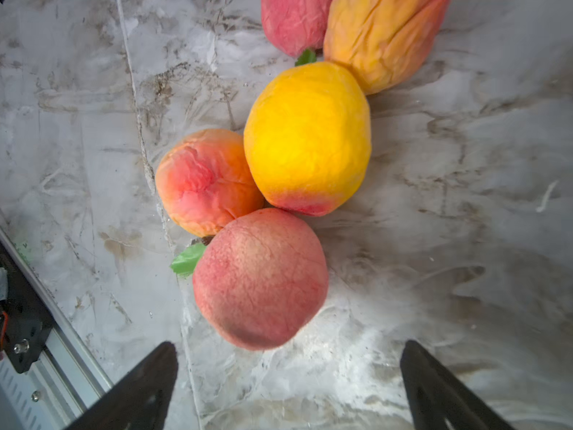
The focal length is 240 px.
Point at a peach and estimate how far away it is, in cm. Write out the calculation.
Position in the image: (261, 272)
Opposite edges: (214, 326), (311, 229)
Apparent size = √((311 - 214)² + (326 - 229)²) = 137 px
Physical size ≈ 6.6 cm
Depth = focal length · physical size / apparent size = 240 · 6.6 / 137 = 11.6 cm
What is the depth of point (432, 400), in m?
0.08
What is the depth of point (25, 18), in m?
0.31
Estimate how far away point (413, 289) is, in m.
0.15
